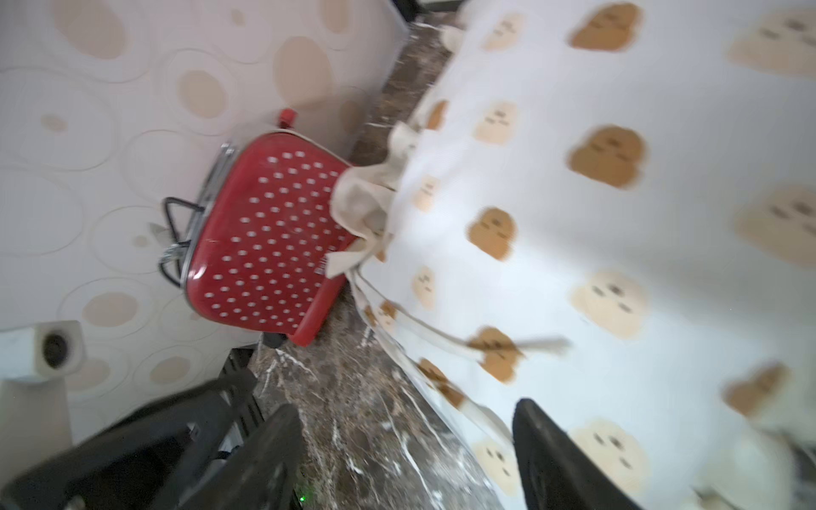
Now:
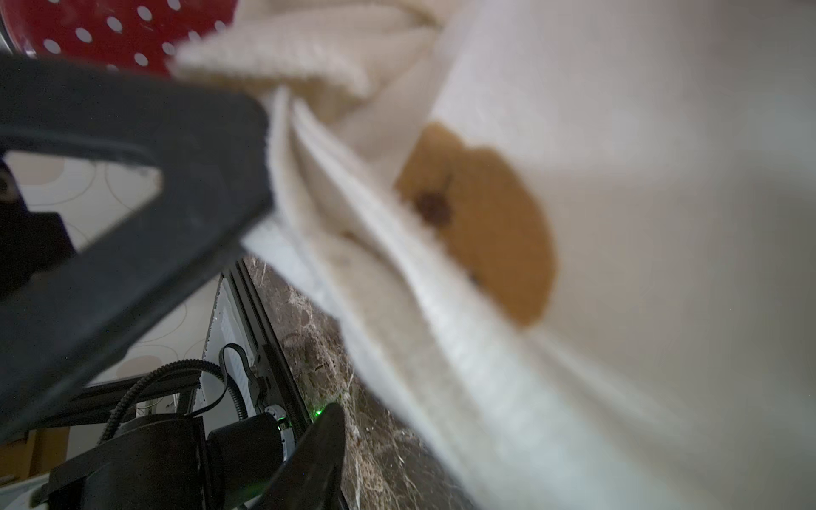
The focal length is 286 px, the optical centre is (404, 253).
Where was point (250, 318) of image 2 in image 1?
[248, 423]
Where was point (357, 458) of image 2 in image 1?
out of view
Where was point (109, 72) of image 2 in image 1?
moved
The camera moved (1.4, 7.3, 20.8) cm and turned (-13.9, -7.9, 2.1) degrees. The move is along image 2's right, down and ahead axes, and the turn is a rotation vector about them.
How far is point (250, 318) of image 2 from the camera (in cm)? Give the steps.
Same point in image 1: (248, 423)
Lens distortion: small, but non-square pixels can throw off triangulation
Estimated depth ≈ 38.8 cm
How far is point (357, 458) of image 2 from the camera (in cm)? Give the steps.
Same point in image 1: out of view, so can't triangulate
Estimated depth ≈ 22.3 cm
